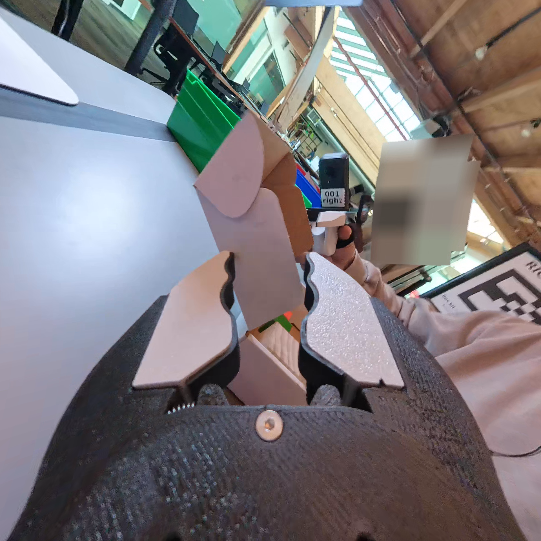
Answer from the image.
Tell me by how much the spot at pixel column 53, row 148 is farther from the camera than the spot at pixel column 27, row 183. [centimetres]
3.8 cm
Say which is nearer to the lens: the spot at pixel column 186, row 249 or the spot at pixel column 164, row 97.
the spot at pixel column 186, row 249
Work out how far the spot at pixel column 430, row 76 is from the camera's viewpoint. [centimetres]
374.2 cm
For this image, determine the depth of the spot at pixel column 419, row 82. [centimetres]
389.5 cm
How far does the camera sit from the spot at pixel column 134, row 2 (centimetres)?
423.7 cm
